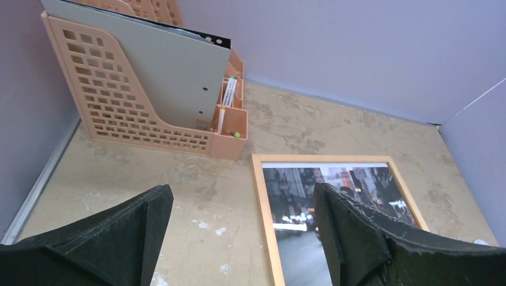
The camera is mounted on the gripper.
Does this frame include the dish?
no
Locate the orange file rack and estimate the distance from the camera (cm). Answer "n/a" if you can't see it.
(137, 114), 47.1cm
